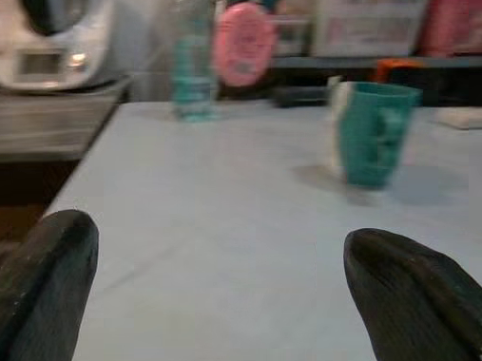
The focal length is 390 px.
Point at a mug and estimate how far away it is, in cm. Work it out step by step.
Pixel: (371, 112)
Endpoints: (334, 131), (404, 138)
Apparent span = √((404 − 334)² + (138 − 131)²) = 70 px
Physical span ≈ 6.2 cm
Depth = focal length × physical span / apparent span = 390 × 6.2 / 70 = 34.5 cm
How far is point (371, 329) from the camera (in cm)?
9.0
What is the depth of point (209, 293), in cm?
24.3
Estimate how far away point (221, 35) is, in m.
0.71
